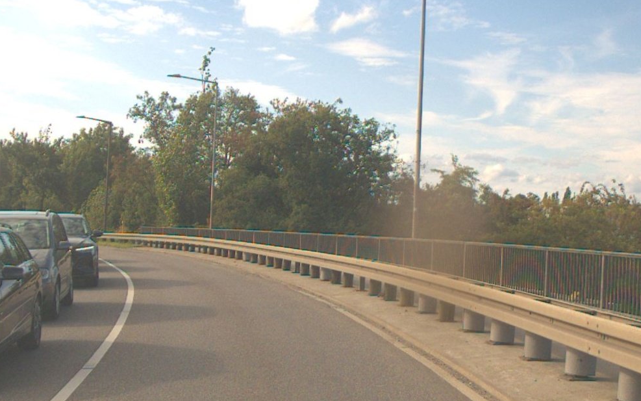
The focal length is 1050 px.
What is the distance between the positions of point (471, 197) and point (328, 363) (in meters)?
54.8

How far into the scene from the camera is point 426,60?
94.5 ft

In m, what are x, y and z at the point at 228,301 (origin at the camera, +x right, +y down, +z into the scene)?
(-1.73, 1.80, 19.65)

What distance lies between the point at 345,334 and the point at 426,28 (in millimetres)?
16249

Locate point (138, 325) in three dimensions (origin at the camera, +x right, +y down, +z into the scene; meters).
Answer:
(-2.63, 1.72, 15.08)

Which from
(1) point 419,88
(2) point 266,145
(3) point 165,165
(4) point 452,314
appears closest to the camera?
(4) point 452,314

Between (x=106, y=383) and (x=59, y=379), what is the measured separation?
1.65ft

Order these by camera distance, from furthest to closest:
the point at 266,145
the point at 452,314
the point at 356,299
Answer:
the point at 266,145 > the point at 356,299 > the point at 452,314

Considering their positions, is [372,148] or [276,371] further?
[372,148]

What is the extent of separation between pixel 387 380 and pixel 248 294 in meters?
11.8

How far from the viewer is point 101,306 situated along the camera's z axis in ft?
61.1

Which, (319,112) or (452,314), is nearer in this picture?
(452,314)

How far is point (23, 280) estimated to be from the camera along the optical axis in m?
10.8

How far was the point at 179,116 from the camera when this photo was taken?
6287 cm

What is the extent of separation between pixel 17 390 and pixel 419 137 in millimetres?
20188

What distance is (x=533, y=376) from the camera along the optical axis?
9.73 metres

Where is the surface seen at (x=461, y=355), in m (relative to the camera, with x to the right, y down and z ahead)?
(1.53, 1.60, 11.40)

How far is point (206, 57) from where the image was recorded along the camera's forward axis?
64.3 meters

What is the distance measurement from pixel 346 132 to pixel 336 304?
40863mm

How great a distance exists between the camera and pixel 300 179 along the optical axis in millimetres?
56496

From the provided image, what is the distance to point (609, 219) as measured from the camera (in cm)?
6376

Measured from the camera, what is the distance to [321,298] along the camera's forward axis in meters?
20.2

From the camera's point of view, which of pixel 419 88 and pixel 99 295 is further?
pixel 419 88
